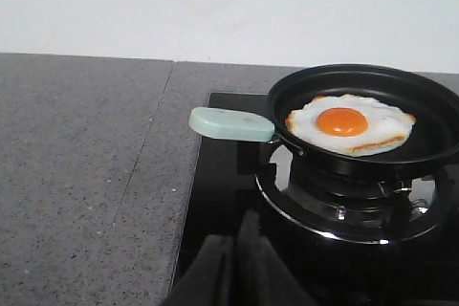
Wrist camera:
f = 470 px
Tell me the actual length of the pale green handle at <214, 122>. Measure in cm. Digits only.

6.1

